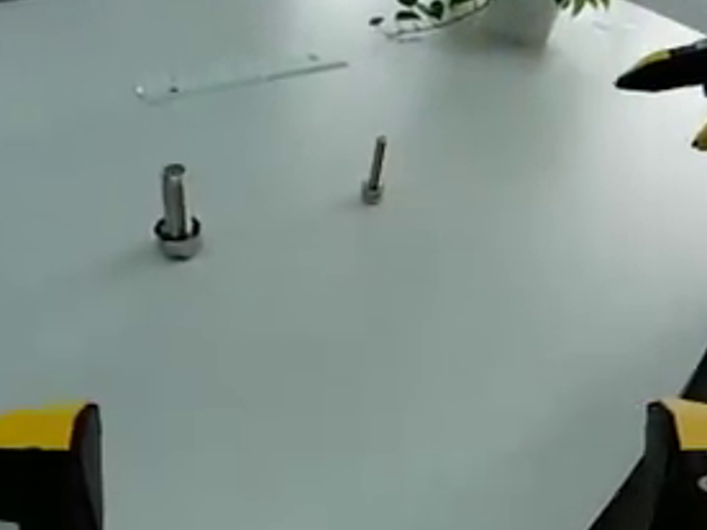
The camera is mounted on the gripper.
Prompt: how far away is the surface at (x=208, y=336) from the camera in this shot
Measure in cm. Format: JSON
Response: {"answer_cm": 32.9}

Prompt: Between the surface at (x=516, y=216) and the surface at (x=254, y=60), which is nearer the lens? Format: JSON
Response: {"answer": "surface at (x=516, y=216)"}

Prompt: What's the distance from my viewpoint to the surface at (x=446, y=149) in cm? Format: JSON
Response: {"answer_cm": 56.0}

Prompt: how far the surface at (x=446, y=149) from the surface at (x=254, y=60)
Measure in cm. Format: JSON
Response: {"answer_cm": 31.1}

